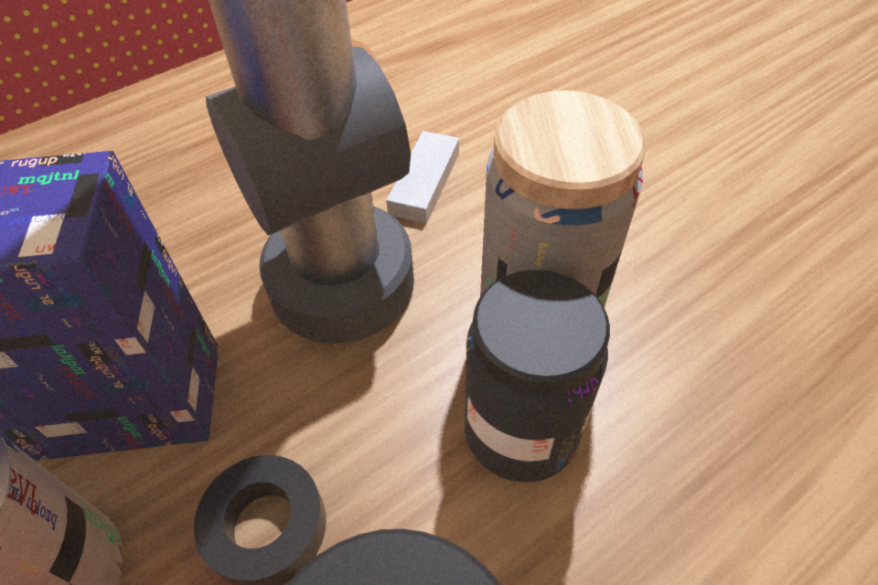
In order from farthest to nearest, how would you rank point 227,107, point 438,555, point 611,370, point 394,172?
point 611,370, point 394,172, point 227,107, point 438,555

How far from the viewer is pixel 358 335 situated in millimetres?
387

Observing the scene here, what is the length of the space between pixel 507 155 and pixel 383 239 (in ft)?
0.468

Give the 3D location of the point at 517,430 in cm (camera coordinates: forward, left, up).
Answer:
(28.8, -3.5, -6.1)

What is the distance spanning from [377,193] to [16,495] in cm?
29.7

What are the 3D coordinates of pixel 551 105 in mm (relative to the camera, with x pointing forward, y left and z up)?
(290, -50, 84)

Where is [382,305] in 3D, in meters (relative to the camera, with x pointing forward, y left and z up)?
(0.377, 0.033, -0.008)

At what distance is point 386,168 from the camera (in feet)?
1.043

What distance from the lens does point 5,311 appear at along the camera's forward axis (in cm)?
25.1

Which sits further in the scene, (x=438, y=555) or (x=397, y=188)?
(x=397, y=188)

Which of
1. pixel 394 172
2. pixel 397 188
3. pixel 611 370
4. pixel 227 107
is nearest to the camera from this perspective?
pixel 227 107

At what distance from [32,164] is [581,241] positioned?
9.10 inches

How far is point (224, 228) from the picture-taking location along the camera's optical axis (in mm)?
453

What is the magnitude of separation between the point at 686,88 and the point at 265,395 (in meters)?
0.416

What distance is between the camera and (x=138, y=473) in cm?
34.6

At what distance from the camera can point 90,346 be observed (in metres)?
0.276

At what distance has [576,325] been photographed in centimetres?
26.9

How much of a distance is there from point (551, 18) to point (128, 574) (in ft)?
1.815

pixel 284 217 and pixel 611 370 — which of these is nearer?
pixel 284 217

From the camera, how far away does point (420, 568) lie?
189 mm

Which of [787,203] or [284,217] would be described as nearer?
[284,217]

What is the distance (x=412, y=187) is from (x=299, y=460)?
0.201 m

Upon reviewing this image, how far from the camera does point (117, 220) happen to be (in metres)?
0.269
